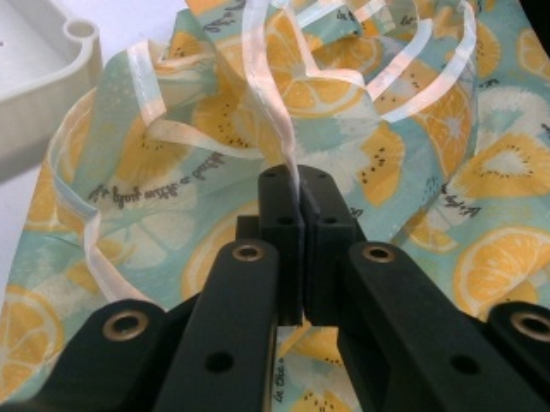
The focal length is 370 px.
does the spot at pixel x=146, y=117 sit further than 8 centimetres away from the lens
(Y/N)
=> Y
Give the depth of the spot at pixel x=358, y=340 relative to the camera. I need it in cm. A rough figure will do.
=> ~8 centimetres
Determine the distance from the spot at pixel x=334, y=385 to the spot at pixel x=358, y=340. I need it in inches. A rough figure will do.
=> ~4 inches
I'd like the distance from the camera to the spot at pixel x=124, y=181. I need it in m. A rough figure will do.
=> ~0.13 metres
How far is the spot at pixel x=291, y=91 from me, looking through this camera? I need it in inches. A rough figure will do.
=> ~6 inches
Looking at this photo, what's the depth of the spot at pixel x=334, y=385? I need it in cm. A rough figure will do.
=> ~16 centimetres
